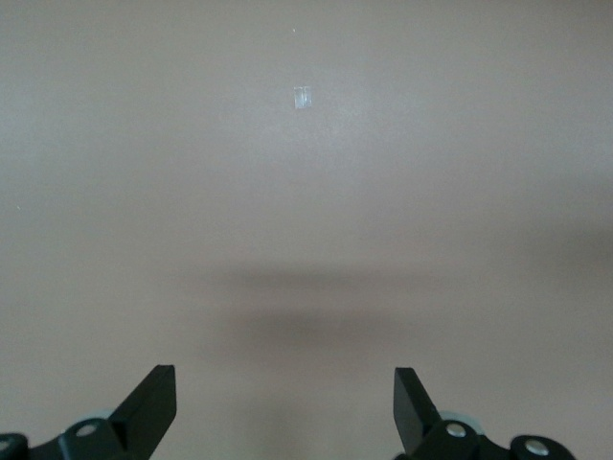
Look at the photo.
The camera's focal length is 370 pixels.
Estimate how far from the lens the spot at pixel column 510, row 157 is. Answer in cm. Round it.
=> 54 centimeters
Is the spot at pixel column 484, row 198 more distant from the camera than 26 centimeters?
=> yes
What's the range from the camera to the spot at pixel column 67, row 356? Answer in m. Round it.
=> 0.61 meters
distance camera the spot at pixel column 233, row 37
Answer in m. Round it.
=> 0.54 meters
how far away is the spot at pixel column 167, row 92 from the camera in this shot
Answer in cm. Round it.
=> 55 centimeters
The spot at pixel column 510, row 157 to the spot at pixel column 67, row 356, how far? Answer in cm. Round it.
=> 77 centimeters
